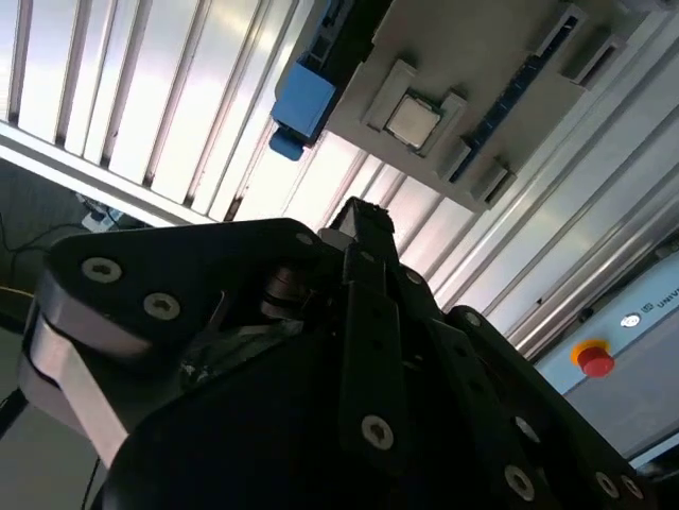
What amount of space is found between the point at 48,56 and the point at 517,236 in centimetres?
43.1

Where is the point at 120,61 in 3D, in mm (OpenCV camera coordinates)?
(-174, -153, 333)

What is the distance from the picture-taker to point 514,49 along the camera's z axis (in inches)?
12.08

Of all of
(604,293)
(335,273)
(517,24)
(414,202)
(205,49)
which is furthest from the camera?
(604,293)

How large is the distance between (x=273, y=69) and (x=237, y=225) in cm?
26.6

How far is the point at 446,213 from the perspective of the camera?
1.275ft

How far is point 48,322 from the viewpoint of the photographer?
0.236 ft

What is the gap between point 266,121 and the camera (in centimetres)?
35.3

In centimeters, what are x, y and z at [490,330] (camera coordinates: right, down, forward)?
(4.3, 2.2, 11.9)

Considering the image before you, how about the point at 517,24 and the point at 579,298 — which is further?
the point at 579,298

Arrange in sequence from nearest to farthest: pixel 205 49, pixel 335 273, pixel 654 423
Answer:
pixel 335 273 < pixel 205 49 < pixel 654 423

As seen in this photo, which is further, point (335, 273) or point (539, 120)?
point (539, 120)

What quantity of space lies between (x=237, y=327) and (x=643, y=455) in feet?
1.999

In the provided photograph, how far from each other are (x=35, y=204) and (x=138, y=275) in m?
1.572

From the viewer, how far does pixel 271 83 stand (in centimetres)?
33.7

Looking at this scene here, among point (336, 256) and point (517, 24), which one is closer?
point (336, 256)

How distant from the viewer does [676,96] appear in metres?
0.326

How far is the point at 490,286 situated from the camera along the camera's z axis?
0.429m

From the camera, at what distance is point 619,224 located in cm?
38.5

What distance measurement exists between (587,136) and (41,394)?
0.394 metres

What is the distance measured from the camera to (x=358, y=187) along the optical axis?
38.0cm

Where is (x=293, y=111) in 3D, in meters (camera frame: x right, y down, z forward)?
(-0.020, -0.064, 0.190)

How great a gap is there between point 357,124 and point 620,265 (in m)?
0.292
